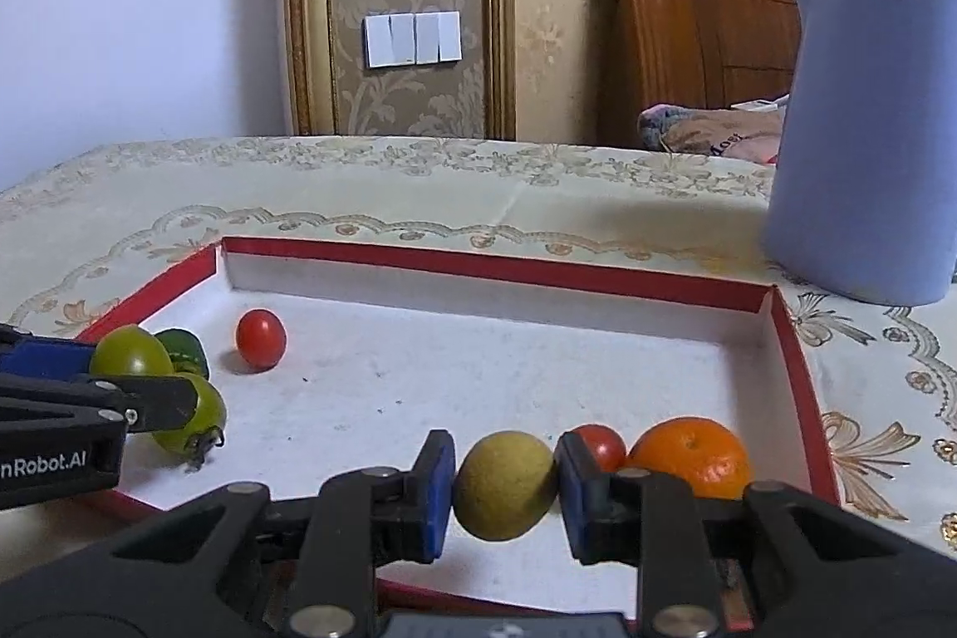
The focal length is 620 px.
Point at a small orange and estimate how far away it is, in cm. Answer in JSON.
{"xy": [699, 451], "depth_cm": 18.8}
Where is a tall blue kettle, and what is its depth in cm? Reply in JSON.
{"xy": [879, 188], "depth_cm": 32.5}
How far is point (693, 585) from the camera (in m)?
0.06
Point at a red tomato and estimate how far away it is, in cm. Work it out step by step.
Pixel: (261, 339)
Endpoints: (260, 309), (260, 370)
Size in the image = 370 - 309 = 61 px
Physical size ≈ 2.9 cm
Depth = focal length · physical size / size in the image = 620 · 2.9 / 61 = 29.5 cm
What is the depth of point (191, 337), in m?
0.27
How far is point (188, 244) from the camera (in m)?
0.43
